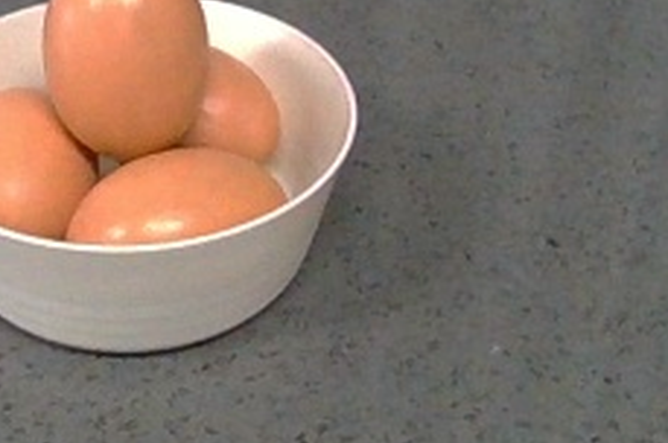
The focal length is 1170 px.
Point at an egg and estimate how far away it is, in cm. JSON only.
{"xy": [121, 30], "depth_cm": 28.2}
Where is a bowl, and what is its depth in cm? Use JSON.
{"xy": [173, 292], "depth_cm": 26.9}
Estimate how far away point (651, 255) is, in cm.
32.0
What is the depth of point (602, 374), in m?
0.281
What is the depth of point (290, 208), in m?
0.268
